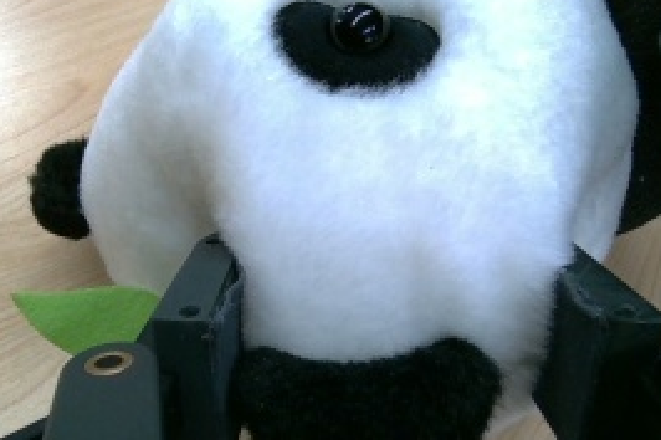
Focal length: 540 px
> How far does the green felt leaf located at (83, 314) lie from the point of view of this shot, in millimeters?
125 mm from the camera.
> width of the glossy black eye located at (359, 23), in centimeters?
Something like 1.0 cm.
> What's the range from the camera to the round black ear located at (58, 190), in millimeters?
Its depth is about 145 mm.
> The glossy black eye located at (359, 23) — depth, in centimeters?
9.9 cm, roughly.
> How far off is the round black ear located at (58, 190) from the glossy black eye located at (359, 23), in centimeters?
Best guess: 9.4 cm.
